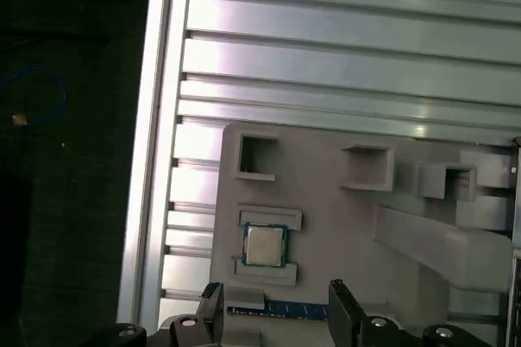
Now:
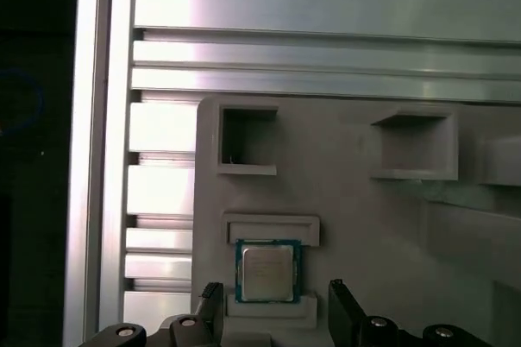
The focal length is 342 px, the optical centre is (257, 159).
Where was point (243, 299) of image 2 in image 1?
[247, 262]
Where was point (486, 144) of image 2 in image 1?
[420, 168]
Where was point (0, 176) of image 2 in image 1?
[23, 163]
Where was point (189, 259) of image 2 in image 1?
[211, 235]
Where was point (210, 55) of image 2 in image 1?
[234, 94]
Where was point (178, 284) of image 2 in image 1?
[202, 252]
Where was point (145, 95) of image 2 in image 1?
[186, 118]
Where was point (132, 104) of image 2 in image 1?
[177, 125]
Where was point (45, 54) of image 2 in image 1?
[71, 54]
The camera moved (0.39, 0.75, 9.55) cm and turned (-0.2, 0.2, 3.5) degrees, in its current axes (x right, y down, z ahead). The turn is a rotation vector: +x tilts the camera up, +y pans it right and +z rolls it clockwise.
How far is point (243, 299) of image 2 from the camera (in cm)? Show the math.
Same point in image 1: (247, 262)
Lens distortion: small
Corrected for the turn = (247, 262) rotated by (0.2, -0.2, -3.5) degrees = (252, 261)
Parallax in y = 261 - 299 = -38 px
Pixels from centre = 261 - 159 = 102 px
Depth = (focal length · move down - pixels from centre · move ahead) / parallax = (342 · 0.75 - 102 · 9.55) / (-38) = (256.5 - 974.1) / (-38) = -717.6 / (-38) = 18.9 cm
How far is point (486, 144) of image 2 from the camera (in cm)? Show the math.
Same point in image 1: (420, 168)
Lens distortion: small
Corrected for the turn = (420, 168) rotated by (0.2, -0.2, -3.5) degrees = (419, 157)
Parallax in x = 419 - 486 = -67 px
Pixels from centre = 419 - 257 = 162 px
Depth = (focal length · move right - pixels from centre · move ahead) / parallax = (342 · 0.39 - 162 · 9.55) / (-67) = (133.38 - 1547.1) / (-67) = -1413.72 / (-67) = 21.1 cm
